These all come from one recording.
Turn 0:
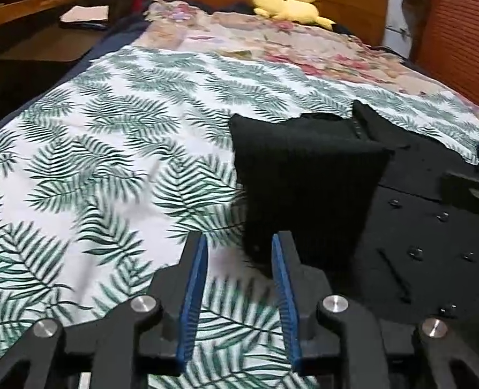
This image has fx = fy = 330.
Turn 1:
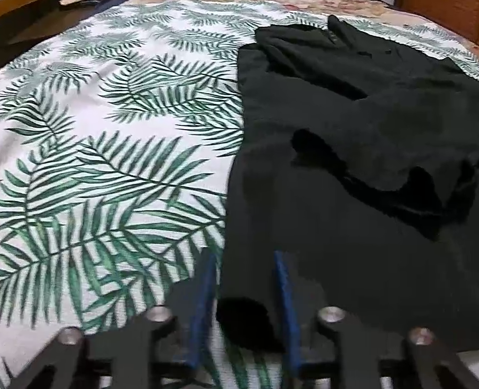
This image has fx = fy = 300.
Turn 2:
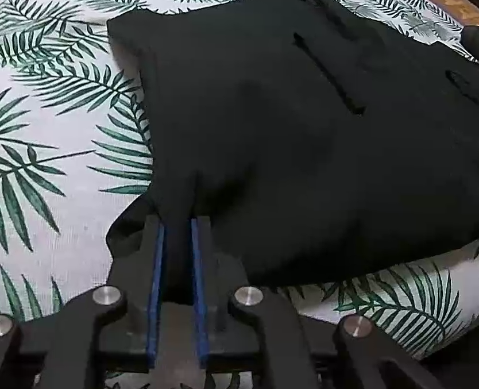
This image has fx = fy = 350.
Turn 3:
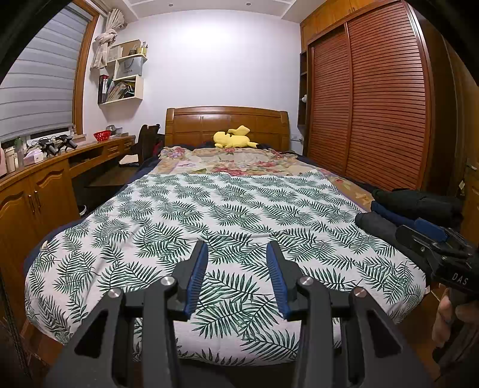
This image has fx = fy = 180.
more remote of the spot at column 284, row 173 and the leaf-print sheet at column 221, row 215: The spot at column 284, row 173
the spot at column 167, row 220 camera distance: 0.60 metres
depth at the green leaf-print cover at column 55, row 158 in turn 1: 0.20 metres
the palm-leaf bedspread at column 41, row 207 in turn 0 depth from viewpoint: 0.33 metres
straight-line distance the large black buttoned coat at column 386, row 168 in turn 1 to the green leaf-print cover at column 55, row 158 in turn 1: 0.23 metres
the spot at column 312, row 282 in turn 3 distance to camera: 0.07 metres
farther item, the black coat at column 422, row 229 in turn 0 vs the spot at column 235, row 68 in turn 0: The spot at column 235, row 68 in turn 0
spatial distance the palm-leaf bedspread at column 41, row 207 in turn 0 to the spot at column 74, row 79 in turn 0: 0.45 metres
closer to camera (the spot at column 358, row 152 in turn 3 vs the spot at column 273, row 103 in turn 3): The spot at column 358, row 152 in turn 3
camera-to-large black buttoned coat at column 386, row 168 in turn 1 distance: 0.17 metres
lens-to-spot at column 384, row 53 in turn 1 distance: 0.45 metres
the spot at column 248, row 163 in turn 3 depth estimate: 1.55 metres
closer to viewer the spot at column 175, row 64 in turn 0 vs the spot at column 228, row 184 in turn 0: The spot at column 228, row 184 in turn 0
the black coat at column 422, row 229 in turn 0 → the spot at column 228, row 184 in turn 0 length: 0.27 metres
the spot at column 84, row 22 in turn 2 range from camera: 0.30 metres
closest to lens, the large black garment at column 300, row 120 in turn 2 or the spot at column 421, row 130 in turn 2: The large black garment at column 300, row 120 in turn 2
